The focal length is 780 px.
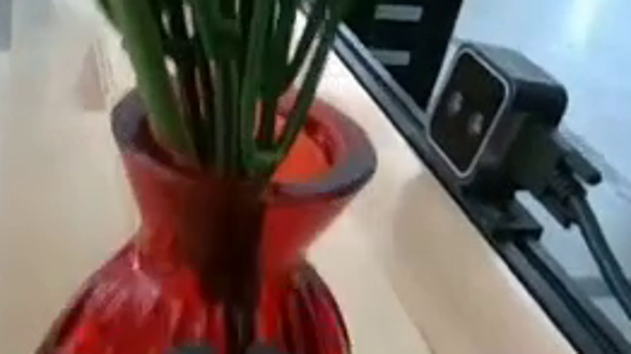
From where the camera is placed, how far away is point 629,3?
4.223 meters

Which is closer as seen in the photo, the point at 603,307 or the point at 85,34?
the point at 603,307

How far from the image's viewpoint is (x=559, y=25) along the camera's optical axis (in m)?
3.726

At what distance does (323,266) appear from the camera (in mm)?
276

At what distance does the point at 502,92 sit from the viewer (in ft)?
1.021

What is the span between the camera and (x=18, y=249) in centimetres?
24.3

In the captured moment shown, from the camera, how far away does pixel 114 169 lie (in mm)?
300

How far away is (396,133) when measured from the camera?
38.2 centimetres

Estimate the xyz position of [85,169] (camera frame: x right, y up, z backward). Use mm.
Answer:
(-90, 3, -295)

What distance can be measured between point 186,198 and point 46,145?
0.709ft

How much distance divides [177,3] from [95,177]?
202 millimetres

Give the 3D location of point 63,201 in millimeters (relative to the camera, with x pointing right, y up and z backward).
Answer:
(-91, -8, -273)

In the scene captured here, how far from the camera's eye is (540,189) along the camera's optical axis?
304mm

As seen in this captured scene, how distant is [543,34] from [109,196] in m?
3.505

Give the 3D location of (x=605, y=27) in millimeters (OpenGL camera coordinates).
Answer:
(1247, 647, -3808)

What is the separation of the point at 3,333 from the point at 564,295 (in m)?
0.195

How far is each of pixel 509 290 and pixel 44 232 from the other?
0.164 m

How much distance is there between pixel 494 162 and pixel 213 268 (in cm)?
22.1

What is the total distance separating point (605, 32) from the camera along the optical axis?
3.773 m
